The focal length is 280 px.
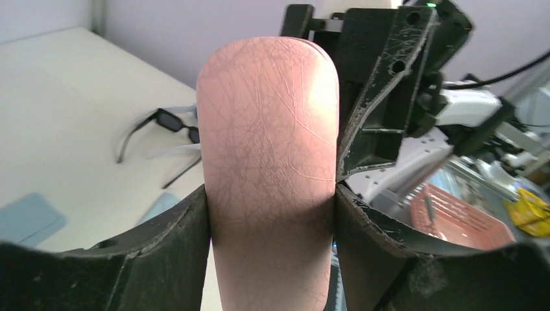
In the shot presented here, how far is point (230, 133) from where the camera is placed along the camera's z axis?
116 millimetres

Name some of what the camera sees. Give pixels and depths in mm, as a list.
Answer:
- sunglasses (170, 120): 617 mm

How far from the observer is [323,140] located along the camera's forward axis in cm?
12.0

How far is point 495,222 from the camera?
2.693 feet

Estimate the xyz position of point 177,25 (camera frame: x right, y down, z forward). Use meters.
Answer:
(-0.269, -0.356, 0.748)

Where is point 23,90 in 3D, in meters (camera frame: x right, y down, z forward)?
(-0.497, -0.132, 0.541)

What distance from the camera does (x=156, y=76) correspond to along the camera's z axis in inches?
29.65

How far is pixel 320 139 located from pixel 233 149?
37 mm

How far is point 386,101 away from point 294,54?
0.334 ft

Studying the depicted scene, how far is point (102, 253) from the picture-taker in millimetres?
61

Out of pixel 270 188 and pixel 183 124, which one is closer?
pixel 270 188

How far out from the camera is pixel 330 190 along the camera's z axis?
0.13 metres

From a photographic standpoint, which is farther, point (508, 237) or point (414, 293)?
point (508, 237)

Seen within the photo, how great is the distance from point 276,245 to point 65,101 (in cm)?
64.0

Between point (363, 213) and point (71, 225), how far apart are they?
0.47 m

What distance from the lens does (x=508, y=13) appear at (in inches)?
23.00

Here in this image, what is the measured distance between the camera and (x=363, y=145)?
0.18m

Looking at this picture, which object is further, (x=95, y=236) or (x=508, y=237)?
(x=508, y=237)
